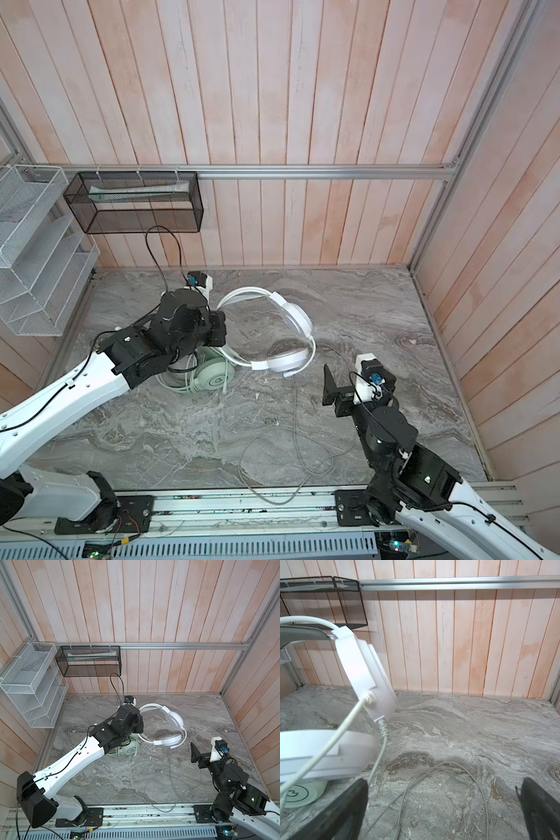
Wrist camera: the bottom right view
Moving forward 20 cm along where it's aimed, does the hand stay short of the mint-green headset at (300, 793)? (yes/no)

No.

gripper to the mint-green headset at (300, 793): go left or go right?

Left.

